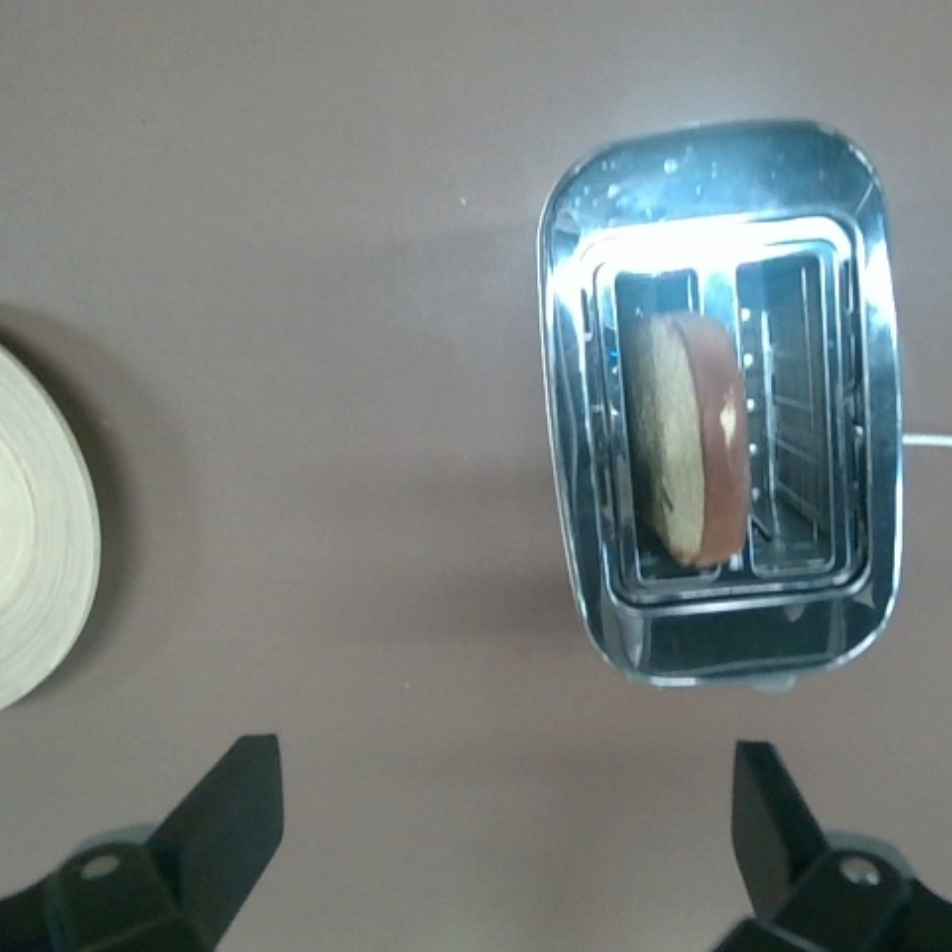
Q1. Would a 30 centimetres advance of the TCP along its approach vector fall short of the bread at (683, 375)? Answer yes or no.
A1. no

Q2. How far across, left or right, is the bread from the jaws? Say it as you would aloud.
A2. six centimetres to the right

Q3. Given the wrist camera frame, should the end effector be moved up or down to point directly at the bread?
A3. up

